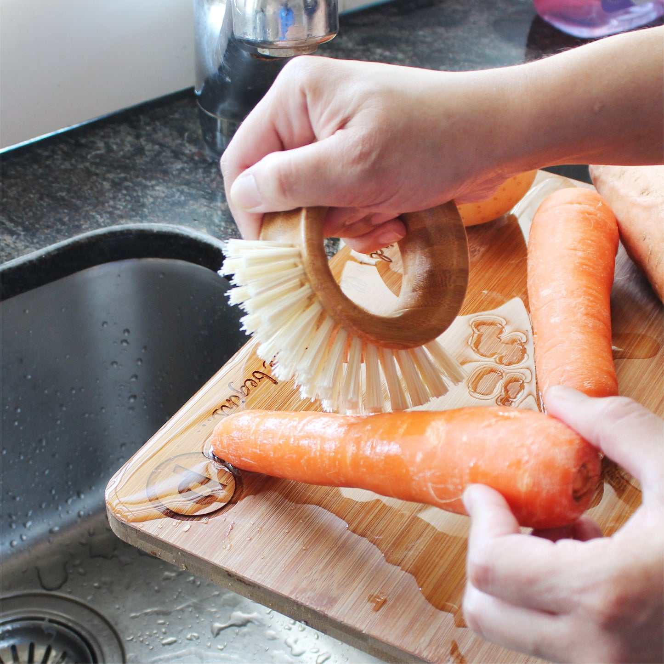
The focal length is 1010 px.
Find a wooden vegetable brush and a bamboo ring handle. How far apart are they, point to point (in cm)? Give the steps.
Wooden vegetable brush: at (341, 325), depth: about 39.7 cm
Bamboo ring handle: at (419, 279), depth: about 43.5 cm
Gap in the image plane: about 4.0 cm
Depth gap = 43.5 - 39.7 = 3.8 cm
Total distance = sqrt(gap in the image plane^2 + depth gap^2) = sqrt(4.0^2 + 3.8^2) = 5.5 cm
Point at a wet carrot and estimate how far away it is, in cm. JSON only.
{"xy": [423, 456], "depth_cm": 40.4}
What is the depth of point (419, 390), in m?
0.442
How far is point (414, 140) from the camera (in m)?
0.407
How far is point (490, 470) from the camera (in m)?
0.379
